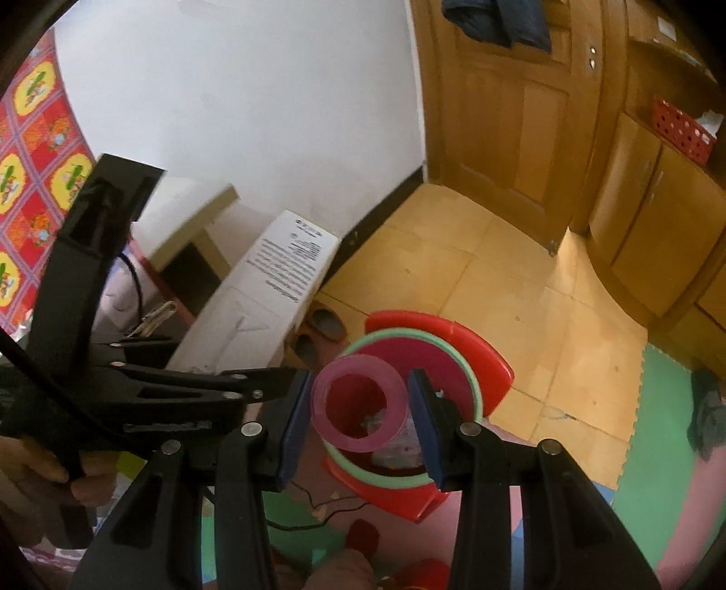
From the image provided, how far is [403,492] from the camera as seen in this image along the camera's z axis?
1.571ft

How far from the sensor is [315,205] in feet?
3.210

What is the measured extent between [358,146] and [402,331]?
2.943 feet

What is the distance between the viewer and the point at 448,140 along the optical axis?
1249 mm

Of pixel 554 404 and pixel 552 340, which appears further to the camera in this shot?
pixel 552 340

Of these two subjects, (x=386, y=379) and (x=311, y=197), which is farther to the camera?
(x=311, y=197)

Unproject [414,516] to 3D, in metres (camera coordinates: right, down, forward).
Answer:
(0.102, 0.431, 0.444)

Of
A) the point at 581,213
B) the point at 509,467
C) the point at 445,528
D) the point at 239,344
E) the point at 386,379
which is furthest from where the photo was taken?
the point at 581,213

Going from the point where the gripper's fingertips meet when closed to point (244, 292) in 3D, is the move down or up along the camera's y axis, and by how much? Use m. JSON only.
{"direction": "up", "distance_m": 0.045}

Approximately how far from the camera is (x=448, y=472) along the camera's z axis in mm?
65

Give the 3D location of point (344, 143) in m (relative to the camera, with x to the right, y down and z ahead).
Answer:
(-0.074, -0.621, 0.949)

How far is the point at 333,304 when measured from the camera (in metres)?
1.133

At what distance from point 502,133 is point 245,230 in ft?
3.699

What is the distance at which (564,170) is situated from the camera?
0.818 metres

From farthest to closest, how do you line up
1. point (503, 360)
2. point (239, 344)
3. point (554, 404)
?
point (554, 404) → point (503, 360) → point (239, 344)

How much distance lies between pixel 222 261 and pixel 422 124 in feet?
4.593

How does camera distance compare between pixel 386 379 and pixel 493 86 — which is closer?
pixel 386 379

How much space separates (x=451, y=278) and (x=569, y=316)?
53.6 cm

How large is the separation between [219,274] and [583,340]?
1.185m

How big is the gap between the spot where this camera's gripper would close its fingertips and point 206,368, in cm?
9.2

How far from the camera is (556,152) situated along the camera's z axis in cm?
79.7

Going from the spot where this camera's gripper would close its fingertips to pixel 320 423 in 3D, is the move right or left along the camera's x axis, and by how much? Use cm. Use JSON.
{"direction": "left", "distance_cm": 2.0}

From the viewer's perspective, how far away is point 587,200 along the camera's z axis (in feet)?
3.126

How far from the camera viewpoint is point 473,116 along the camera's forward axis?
3.339 ft

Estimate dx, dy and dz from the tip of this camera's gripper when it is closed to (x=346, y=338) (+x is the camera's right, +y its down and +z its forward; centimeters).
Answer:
(-6.6, 8.9, 90.0)

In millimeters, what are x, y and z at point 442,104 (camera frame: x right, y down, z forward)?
(396, -1012, 1108)

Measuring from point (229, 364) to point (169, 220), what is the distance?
26.5 cm
